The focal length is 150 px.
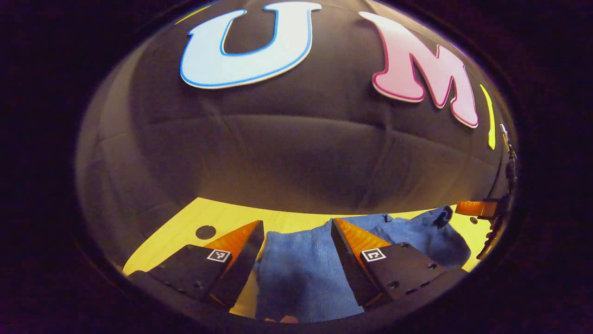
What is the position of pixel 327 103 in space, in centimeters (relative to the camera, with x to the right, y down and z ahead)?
(5.7, -14.0, 23.9)

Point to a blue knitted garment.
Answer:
(301,269)

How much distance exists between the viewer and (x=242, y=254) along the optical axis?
80mm

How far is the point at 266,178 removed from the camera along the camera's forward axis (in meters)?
0.353

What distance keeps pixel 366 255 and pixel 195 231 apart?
40.6cm

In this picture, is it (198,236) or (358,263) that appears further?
(198,236)

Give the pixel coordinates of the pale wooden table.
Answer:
(222, 218)

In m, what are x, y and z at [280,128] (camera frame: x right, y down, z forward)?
(-0.030, -0.095, 0.276)

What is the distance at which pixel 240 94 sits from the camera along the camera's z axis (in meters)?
0.235

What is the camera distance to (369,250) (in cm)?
6.9

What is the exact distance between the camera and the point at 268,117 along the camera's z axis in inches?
10.38

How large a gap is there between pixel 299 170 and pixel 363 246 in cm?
26.1

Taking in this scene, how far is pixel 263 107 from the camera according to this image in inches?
9.91

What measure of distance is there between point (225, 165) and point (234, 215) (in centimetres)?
16.4

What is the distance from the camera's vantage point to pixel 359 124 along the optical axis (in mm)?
256

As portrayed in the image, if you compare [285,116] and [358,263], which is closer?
[358,263]

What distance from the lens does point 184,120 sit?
264mm

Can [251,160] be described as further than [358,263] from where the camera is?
Yes

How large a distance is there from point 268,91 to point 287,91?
3.4 centimetres
